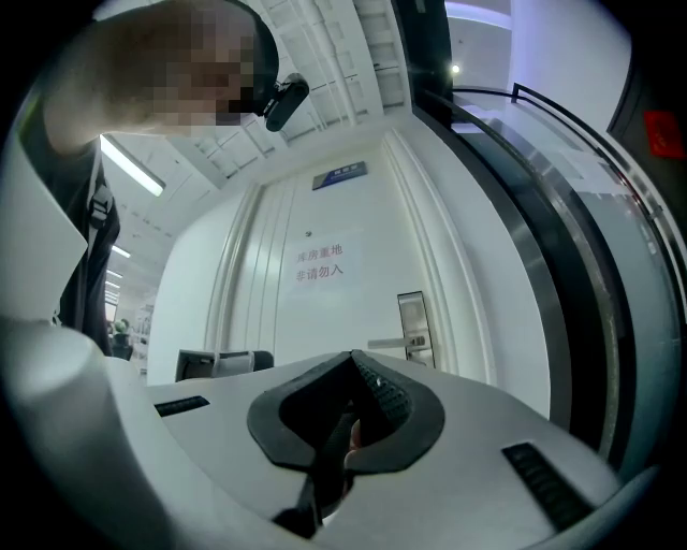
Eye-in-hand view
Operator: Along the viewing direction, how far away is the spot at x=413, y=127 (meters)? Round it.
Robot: 0.65
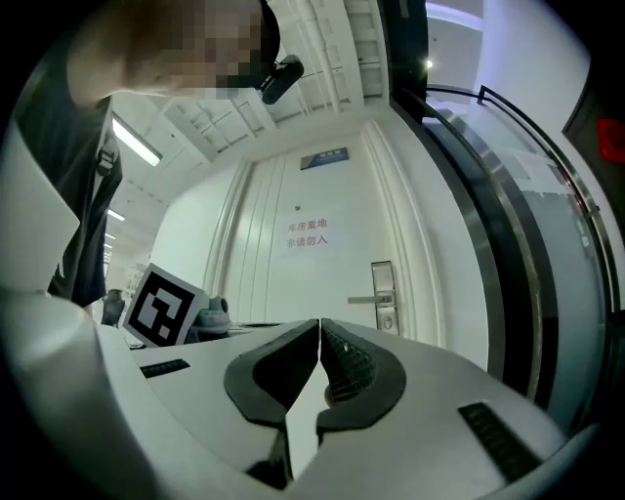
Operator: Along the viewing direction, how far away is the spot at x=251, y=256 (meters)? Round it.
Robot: 0.61
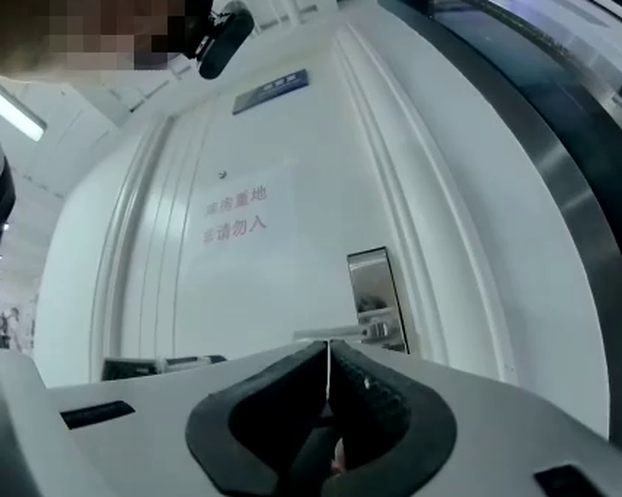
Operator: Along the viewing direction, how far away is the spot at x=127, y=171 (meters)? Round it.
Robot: 0.65
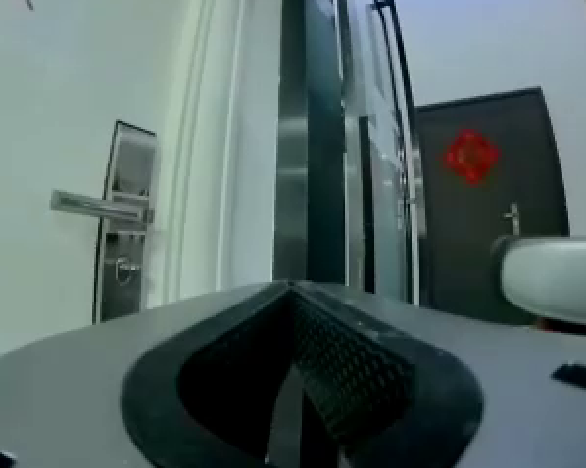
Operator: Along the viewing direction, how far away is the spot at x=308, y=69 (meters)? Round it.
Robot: 0.61
